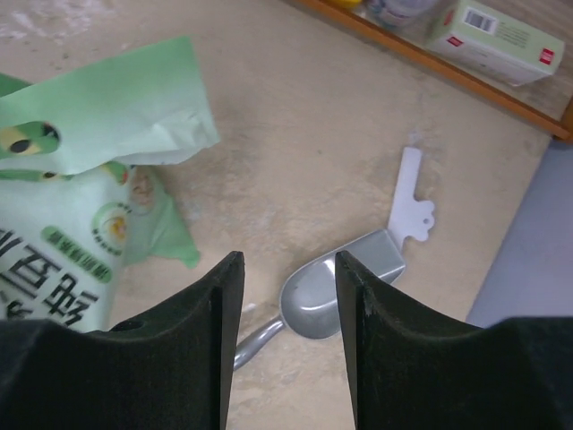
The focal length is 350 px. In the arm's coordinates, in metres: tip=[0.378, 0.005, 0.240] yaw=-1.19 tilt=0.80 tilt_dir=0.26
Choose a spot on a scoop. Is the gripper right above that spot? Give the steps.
Scoop: pixel (307, 300)
Spot straight below the gripper: (266, 212)
Gap right in the image ≈ 0.044 m
Gap up in the image ≈ -0.100 m
Image right, in the arm's axes = (cos(yaw), sin(yaw)) = (cos(-1.19), sin(-1.19)) = (0.372, -0.928)
Image up, in the arm's axes = (-sin(yaw), cos(yaw)) = (0.928, 0.372)
Move = gap right * image right + gap up * image up = 0.044 * (0.372, -0.928) + (-0.100) * (0.928, 0.372) = (-0.076, -0.078) m
Goal = tip + move = (0.378, 0.005) + (-0.076, -0.078) = (0.302, -0.073) m
Distance to move = sqrt((-0.076)^2 + (-0.078)^2) = 0.109 m
Lined up (within 0.02 m)? 0.109 >= 0.02, so no
